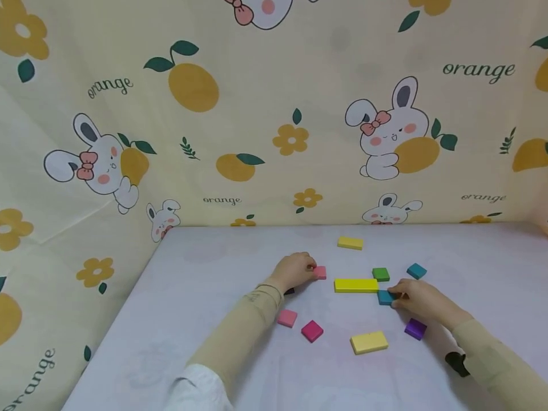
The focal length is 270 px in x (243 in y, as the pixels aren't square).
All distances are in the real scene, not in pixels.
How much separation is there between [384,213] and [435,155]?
0.212 m

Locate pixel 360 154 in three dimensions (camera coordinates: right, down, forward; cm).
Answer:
(17.5, -11.4, 54.6)

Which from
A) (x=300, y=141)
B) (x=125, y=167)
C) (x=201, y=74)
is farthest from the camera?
(x=125, y=167)

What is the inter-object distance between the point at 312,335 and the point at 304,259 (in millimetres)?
154

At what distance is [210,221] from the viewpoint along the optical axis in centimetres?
79.0

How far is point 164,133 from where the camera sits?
561 millimetres

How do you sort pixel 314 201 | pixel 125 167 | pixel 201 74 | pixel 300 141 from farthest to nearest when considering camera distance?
pixel 314 201 > pixel 125 167 > pixel 300 141 > pixel 201 74

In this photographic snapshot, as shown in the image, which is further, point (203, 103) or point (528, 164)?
point (528, 164)

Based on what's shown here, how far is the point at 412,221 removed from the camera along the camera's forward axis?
2.352 feet

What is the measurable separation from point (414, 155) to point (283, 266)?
0.362 m

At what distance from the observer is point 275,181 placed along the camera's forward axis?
62.4cm

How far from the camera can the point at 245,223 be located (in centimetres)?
77.6

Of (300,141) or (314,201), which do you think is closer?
(300,141)

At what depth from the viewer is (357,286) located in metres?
0.579

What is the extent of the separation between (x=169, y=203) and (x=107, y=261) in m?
0.218

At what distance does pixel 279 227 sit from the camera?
0.768m

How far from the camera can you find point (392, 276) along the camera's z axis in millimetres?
587

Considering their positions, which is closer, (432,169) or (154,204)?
(432,169)

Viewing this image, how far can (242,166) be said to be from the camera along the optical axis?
595mm

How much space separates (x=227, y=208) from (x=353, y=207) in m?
0.327

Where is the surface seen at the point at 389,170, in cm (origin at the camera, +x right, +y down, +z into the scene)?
(24.5, -8.3, 57.0)

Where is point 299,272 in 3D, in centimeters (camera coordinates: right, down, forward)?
(5.0, 14.6, 53.7)

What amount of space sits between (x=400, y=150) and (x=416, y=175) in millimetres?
90
